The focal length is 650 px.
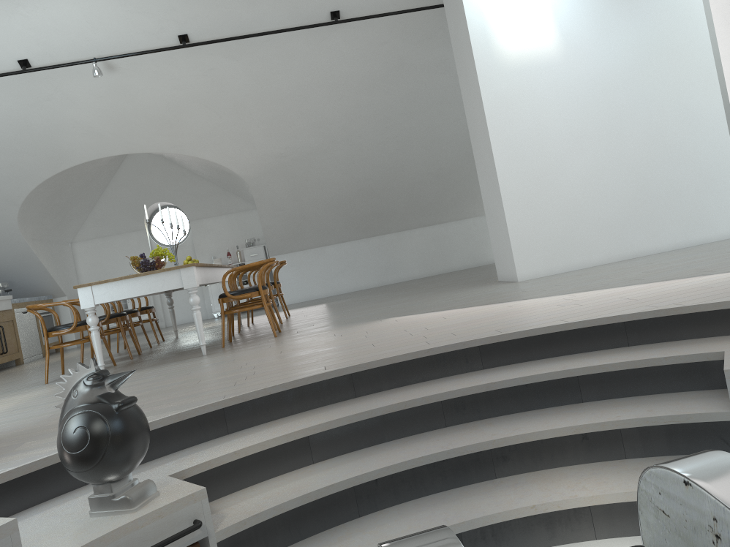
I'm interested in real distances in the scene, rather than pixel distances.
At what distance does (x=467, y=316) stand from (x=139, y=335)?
8.06 metres

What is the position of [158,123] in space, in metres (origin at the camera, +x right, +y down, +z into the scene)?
(-2.82, -2.05, 8.80)

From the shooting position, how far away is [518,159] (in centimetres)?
683

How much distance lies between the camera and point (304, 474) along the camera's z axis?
2948 millimetres

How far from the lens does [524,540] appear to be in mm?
2573

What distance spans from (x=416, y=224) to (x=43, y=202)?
6154 mm

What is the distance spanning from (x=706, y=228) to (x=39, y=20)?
7810 millimetres

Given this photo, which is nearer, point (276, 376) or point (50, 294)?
point (276, 376)

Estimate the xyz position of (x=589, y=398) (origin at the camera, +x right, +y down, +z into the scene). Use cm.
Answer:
(110, 61, 320)

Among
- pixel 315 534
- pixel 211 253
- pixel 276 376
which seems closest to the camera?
pixel 315 534

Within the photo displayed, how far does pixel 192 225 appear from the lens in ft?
40.1

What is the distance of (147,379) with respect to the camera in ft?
15.6

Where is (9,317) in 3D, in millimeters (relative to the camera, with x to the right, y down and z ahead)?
(-5110, 633, 9366)

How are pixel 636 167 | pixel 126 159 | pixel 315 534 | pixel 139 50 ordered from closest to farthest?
pixel 315 534, pixel 636 167, pixel 139 50, pixel 126 159

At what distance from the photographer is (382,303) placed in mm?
7524

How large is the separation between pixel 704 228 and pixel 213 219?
8392mm

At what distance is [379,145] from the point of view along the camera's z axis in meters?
10.0

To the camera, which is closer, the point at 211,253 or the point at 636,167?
the point at 636,167

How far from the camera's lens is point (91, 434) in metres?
2.30

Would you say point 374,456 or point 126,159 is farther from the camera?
point 126,159

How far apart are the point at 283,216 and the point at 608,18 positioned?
5901 millimetres

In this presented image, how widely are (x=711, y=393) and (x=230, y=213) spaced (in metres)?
10.3

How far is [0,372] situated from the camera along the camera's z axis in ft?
28.4
